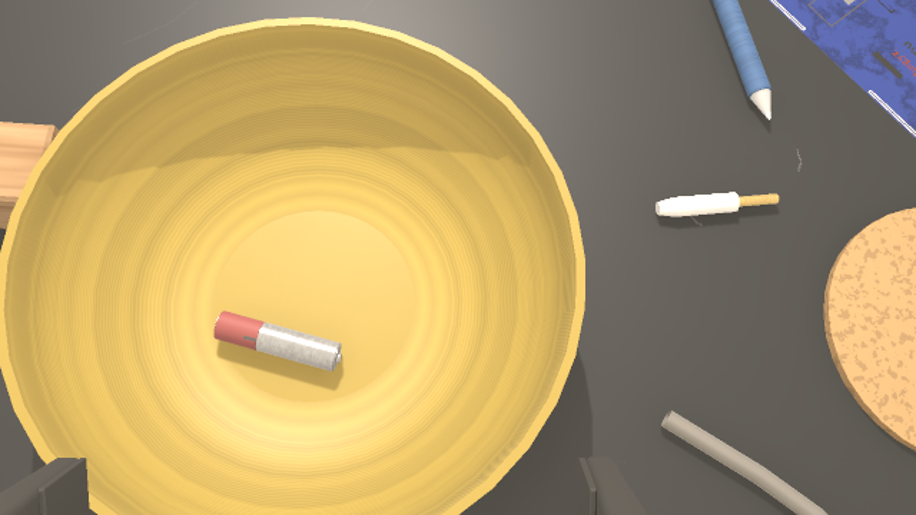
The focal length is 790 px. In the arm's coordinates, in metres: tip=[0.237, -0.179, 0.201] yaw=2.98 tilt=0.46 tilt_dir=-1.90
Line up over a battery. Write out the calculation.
Battery: at (278, 341)
Spot straight below the gripper: (362, 513)
Offset right in the picture ≈ -0.033 m
Offset up in the picture ≈ 0.057 m
Picture right, in the arm's axes = (cos(yaw), sin(yaw)) = (cos(2.98), sin(2.98)) = (-0.987, 0.161)
Picture up, in the arm's axes = (-sin(yaw), cos(yaw)) = (-0.161, -0.987)
Move = offset right * picture right + offset up * picture up = -0.033 * (-0.987, 0.161) + 0.057 * (-0.161, -0.987) = (0.023, -0.062) m
New position = tip + move = (0.237, -0.179) + (0.023, -0.062) = (0.260, -0.241) m
Length of the move = sqrt(0.023^2 + (-0.062)^2) = 0.066 m
Lined up already (within 0.02 m)? 0.066 >= 0.02, so no
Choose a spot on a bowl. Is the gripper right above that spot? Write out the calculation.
Bowl: at (301, 233)
Spot straight below the gripper: (362, 513)
Offset right in the picture ≈ -0.029 m
Offset up in the picture ≈ 0.102 m
Picture right, in the arm's axes = (cos(yaw), sin(yaw)) = (cos(2.98), sin(2.98)) = (-0.987, 0.161)
Picture up, in the arm's axes = (-sin(yaw), cos(yaw)) = (-0.161, -0.987)
Move = offset right * picture right + offset up * picture up = -0.029 * (-0.987, 0.161) + 0.102 * (-0.161, -0.987) = (0.012, -0.105) m
New position = tip + move = (0.237, -0.179) + (0.012, -0.105) = (0.249, -0.284) m
Length of the move = sqrt(0.012^2 + (-0.105)^2) = 0.106 m
Lined up (within 0.02 m)? 0.106 >= 0.02, so no
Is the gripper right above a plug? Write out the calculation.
Plug: at (710, 203)
Spot straight below the gripper: (362, 513)
Offset right in the picture ≈ 0.131 m
Offset up in the picture ≈ 0.117 m
Picture right, in the arm's axes = (cos(yaw), sin(yaw)) = (cos(2.98), sin(2.98)) = (-0.987, 0.161)
Picture up, in the arm's axes = (-sin(yaw), cos(yaw)) = (-0.161, -0.987)
Move = offset right * picture right + offset up * picture up = 0.131 * (-0.987, 0.161) + 0.117 * (-0.161, -0.987) = (-0.148, -0.094) m
New position = tip + move = (0.237, -0.179) + (-0.148, -0.094) = (0.089, -0.273) m
Length of the move = sqrt((-0.148)^2 + (-0.094)^2) = 0.175 m
Lined up (within 0.02 m)? 0.175 >= 0.02, so no
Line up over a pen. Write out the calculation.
Pen: at (744, 55)
Spot straight below the gripper: (362, 513)
Offset right in the picture ≈ 0.153 m
Offset up in the picture ≈ 0.185 m
Picture right, in the arm's axes = (cos(yaw), sin(yaw)) = (cos(2.98), sin(2.98)) = (-0.987, 0.161)
Picture up, in the arm's axes = (-sin(yaw), cos(yaw)) = (-0.161, -0.987)
Move = offset right * picture right + offset up * picture up = 0.153 * (-0.987, 0.161) + 0.185 * (-0.161, -0.987) = (-0.181, -0.158) m
New position = tip + move = (0.237, -0.179) + (-0.181, -0.158) = (0.056, -0.337) m
Length of the move = sqrt((-0.181)^2 + (-0.158)^2) = 0.240 m
Lined up already (within 0.02 m)? 0.240 >= 0.02, so no
